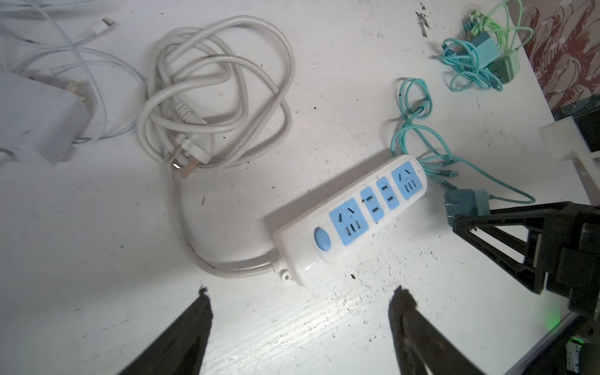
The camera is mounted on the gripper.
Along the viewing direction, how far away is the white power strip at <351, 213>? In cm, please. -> 21.0 centimeters
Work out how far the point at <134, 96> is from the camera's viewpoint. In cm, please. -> 19.6 centimeters
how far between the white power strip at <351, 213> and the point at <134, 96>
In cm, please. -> 23.1 centimeters
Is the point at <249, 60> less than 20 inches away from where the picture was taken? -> yes
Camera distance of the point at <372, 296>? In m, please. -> 0.230 meters
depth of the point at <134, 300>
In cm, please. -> 16.7 centimeters
